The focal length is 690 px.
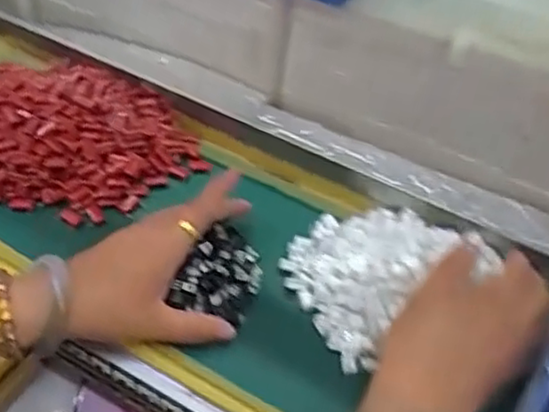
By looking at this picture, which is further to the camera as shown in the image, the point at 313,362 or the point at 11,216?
the point at 11,216

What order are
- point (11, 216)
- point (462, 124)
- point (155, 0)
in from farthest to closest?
point (155, 0), point (462, 124), point (11, 216)

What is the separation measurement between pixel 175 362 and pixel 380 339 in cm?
12.8

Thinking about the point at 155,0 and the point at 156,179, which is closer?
the point at 156,179

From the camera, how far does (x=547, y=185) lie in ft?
1.922

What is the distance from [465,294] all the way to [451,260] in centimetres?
2.3

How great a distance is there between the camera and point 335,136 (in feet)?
2.130

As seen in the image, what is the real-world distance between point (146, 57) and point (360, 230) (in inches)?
13.08

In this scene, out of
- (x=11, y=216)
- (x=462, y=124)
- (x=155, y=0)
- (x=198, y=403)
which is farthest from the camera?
(x=155, y=0)

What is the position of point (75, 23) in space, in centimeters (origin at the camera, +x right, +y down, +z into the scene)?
(-21.3, -19.3, 73.5)

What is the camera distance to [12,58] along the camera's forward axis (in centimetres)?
61.1

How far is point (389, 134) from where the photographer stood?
2.047 feet

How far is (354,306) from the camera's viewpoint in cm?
45.1

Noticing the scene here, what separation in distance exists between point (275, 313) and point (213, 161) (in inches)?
5.89

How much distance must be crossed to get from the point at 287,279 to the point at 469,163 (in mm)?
224

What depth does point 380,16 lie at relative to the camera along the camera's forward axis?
56.4 cm

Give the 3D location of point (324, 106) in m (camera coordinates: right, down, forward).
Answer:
(0.044, -0.089, 0.640)

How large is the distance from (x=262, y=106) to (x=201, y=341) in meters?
0.302

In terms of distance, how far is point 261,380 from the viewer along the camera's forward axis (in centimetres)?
42.4

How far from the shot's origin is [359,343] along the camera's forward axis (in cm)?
43.8

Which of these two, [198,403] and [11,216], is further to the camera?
[11,216]

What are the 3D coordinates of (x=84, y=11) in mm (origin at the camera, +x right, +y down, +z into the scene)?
(-197, -200, 715)

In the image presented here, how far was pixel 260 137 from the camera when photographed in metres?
0.530
